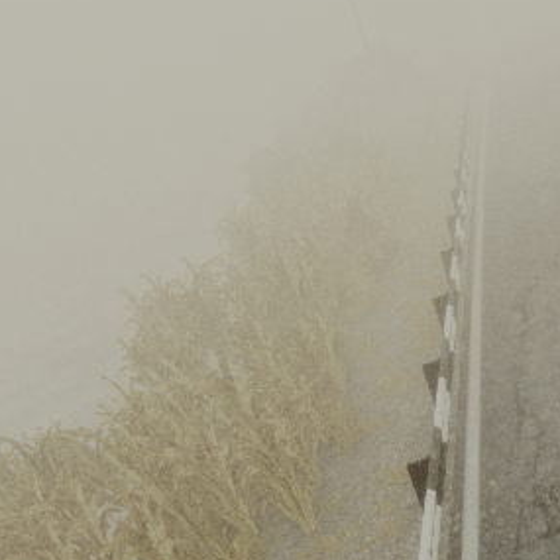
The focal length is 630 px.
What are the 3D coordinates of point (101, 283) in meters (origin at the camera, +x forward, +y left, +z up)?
(25.89, 6.56, -0.39)

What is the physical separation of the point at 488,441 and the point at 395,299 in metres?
5.77

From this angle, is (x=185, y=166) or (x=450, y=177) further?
(x=185, y=166)

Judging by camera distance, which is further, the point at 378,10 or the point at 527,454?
the point at 378,10

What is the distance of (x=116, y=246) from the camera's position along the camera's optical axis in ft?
106

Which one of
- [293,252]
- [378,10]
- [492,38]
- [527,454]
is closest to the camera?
[527,454]

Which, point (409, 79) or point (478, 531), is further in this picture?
point (409, 79)

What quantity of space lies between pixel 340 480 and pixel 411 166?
16294mm

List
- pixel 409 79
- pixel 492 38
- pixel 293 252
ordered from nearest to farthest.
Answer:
pixel 293 252, pixel 409 79, pixel 492 38

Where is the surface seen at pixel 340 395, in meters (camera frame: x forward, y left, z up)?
(9.77, -0.98, -1.85)

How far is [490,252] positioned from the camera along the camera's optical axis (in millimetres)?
12510

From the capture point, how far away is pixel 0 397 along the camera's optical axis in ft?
56.4

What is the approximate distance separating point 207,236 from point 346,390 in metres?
17.7

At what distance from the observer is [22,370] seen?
1880 centimetres

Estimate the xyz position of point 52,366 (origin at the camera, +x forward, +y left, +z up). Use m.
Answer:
(18.05, 5.95, -2.47)

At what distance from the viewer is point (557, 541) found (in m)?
5.15

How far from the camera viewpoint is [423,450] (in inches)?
298

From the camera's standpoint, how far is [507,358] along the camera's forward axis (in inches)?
334
